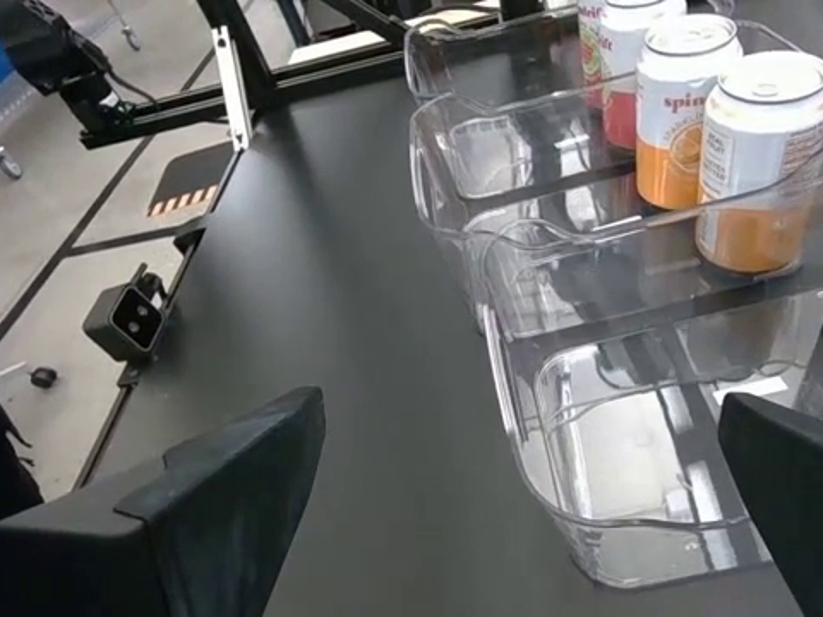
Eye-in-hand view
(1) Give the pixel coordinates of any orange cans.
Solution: column 756, row 163
